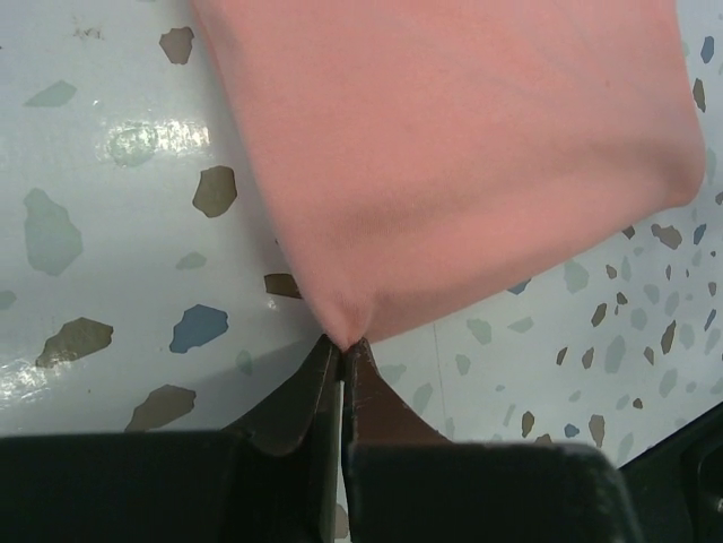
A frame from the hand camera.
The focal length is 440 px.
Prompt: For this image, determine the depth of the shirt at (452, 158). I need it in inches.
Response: about 6.3 inches

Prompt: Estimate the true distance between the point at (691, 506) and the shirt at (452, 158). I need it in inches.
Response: about 11.1 inches

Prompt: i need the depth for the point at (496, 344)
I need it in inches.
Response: about 7.6 inches

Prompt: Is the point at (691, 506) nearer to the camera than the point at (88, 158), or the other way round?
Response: the point at (88, 158)

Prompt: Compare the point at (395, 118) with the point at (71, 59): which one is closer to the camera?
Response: the point at (71, 59)

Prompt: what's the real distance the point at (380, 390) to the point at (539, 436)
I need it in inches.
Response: about 5.9 inches

